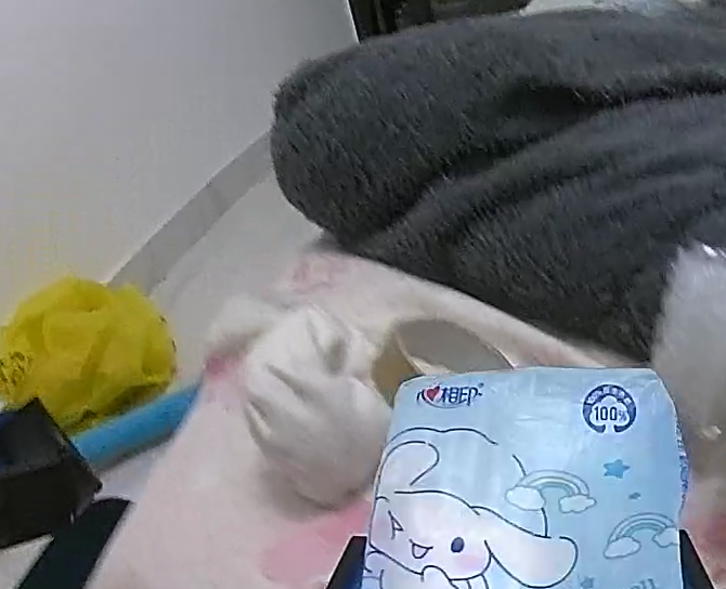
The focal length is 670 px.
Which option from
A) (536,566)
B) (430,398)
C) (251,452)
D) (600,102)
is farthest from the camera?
(600,102)

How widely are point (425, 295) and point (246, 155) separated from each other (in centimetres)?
160.7

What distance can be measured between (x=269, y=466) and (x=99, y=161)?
1.28 metres

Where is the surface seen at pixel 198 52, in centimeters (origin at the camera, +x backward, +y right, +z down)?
(-164.1, -45.2, -63.2)

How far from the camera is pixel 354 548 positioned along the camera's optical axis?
0.11 metres

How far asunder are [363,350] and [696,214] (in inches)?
5.44

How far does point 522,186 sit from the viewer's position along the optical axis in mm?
288

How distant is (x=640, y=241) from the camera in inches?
9.63

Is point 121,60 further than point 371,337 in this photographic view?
Yes

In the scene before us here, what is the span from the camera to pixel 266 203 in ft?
5.63

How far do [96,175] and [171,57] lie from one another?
38.6 cm

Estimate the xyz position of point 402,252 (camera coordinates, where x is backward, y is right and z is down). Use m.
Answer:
(-0.336, 0.020, -0.021)

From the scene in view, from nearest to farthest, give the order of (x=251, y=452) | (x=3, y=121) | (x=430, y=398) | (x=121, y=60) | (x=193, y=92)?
(x=430, y=398)
(x=251, y=452)
(x=3, y=121)
(x=121, y=60)
(x=193, y=92)

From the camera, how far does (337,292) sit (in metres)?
0.35

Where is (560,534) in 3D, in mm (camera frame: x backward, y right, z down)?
(-103, 32, 40)

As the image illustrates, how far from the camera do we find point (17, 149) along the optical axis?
1.16 meters

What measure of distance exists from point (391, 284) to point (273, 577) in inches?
6.44

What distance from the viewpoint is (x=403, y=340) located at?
229 mm

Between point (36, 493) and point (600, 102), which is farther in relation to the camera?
point (600, 102)

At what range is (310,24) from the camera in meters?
2.12

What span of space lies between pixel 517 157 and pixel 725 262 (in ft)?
0.42

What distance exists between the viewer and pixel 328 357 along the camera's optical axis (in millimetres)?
225

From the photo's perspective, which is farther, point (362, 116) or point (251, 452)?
point (362, 116)
